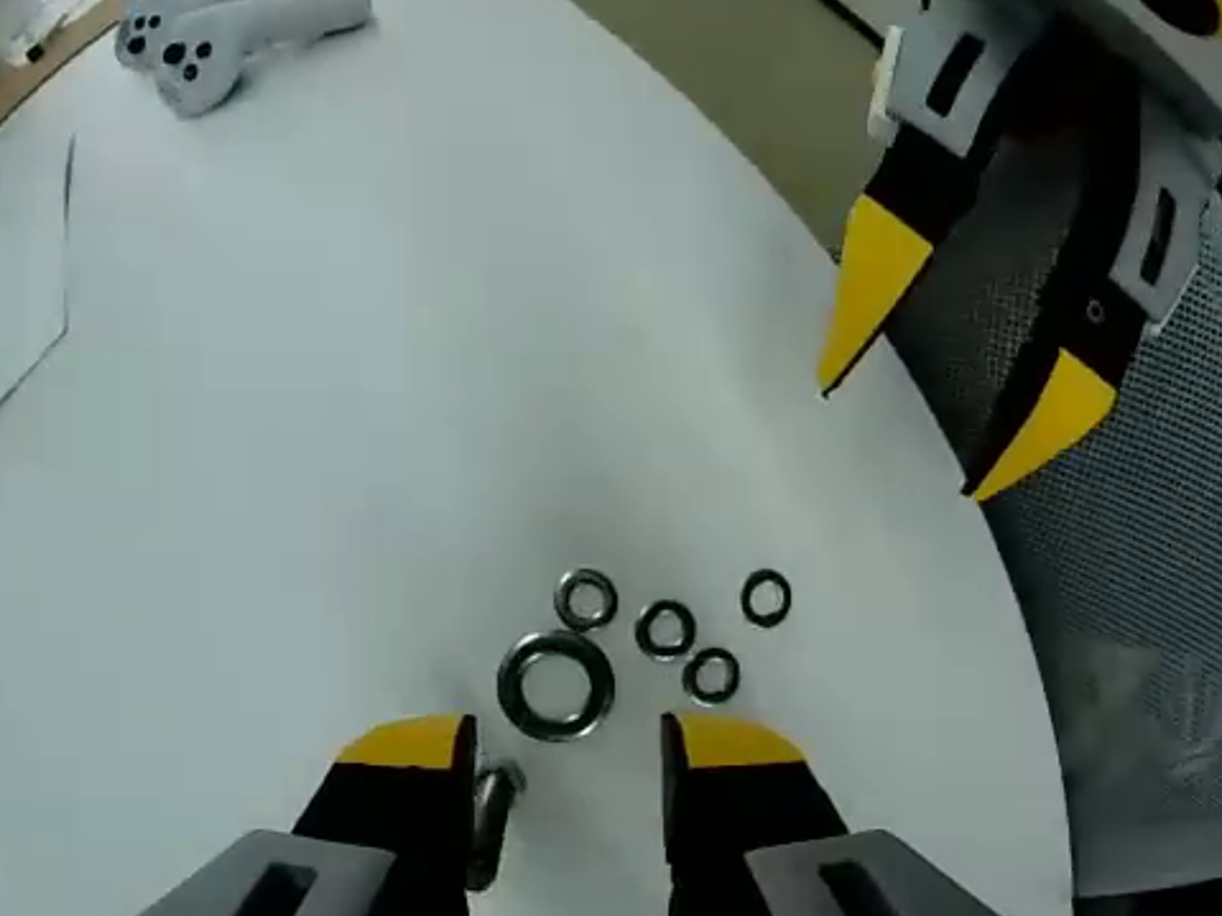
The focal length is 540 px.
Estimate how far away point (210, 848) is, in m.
0.143
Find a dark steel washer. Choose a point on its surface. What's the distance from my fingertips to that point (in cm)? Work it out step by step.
Where the fingertips would meet: pixel (545, 684), depth ≈ 12.4 cm
Dark steel washer: pixel (570, 646), depth ≈ 16.2 cm
Forward = object depth - fingertip depth = 16.2 - 12.4 = 3.8 cm
Right of the fingertips ≈ 0.7 cm
Down from the fingertips ≈ 0.2 cm
Straight-line distance = √(forward² + right² + down²) = √(3.8² + 0.7² + 0.2²) = 3.9 cm
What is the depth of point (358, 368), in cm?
17.8
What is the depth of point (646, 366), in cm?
17.9
